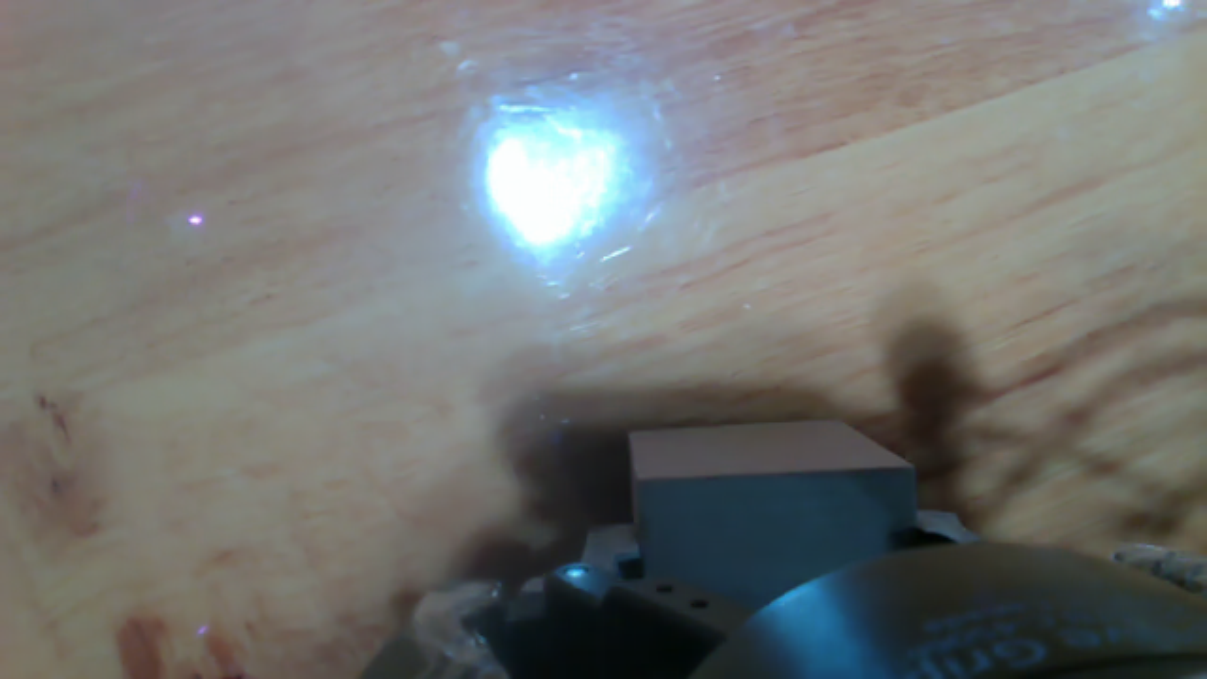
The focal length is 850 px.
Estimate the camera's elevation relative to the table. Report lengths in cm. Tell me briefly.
The camera is 24.6 cm above the table.
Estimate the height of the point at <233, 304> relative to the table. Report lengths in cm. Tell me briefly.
The point at <233, 304> is 0.0 cm above the table.
